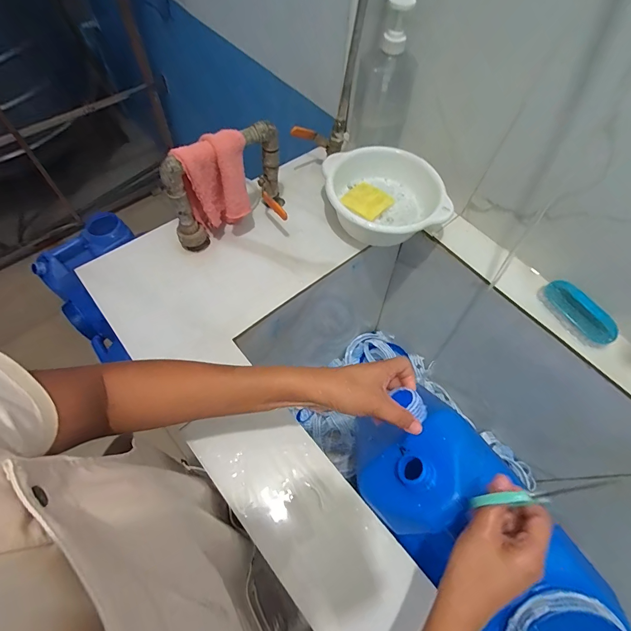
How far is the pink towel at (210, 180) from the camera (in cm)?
56.6
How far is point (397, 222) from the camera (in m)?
0.589
